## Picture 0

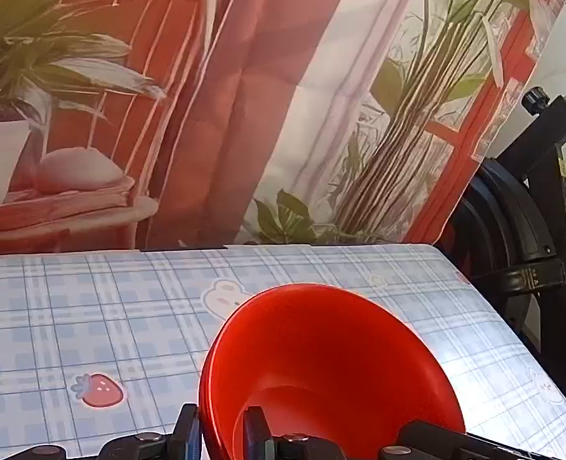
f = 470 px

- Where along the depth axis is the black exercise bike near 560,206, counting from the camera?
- 67.4 cm or so.
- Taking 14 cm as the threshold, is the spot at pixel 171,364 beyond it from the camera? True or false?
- true
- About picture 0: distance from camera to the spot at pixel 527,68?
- Roughly 59.5 cm from the viewpoint.
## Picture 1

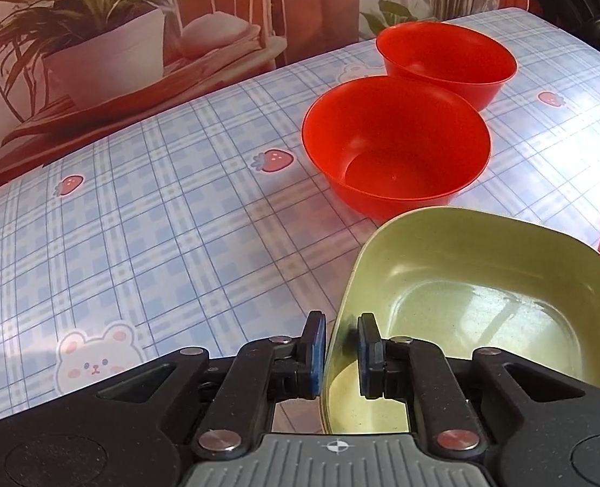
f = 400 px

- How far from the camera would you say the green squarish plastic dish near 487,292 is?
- I'd estimate 17.0 cm.
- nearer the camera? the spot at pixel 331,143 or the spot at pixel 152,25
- The spot at pixel 331,143 sits closer.
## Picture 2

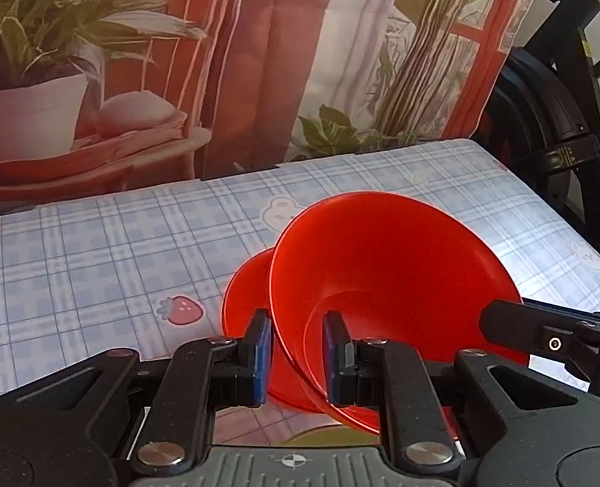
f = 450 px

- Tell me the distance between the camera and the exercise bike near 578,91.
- Roughly 64.6 cm.
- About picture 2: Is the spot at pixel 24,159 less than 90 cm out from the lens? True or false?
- true
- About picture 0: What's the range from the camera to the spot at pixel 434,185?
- That's 65.4 cm.
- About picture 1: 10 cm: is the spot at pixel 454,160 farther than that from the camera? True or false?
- true
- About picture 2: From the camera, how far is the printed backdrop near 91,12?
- About 31.5 cm.
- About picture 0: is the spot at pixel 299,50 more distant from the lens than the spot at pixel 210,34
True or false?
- true
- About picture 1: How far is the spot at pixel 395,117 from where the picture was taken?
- Roughly 26.3 cm from the viewpoint.
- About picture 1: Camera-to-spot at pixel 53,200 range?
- Looks like 29.1 cm.
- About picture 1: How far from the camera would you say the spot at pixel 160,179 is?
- 29.0 cm or so.
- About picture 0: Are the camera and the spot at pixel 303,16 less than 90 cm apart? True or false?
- true
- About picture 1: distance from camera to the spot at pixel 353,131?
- I'd estimate 26.5 cm.
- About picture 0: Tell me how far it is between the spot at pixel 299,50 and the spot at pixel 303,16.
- About 3.7 cm apart.
